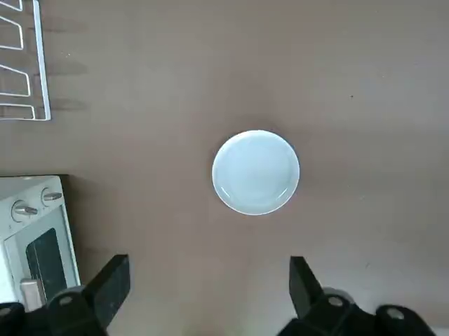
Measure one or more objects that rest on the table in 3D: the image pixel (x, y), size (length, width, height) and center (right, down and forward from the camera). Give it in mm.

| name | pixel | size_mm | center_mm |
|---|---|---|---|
| white plate | [255, 172] | [183, 183, 15] | [68, 12, 593] |

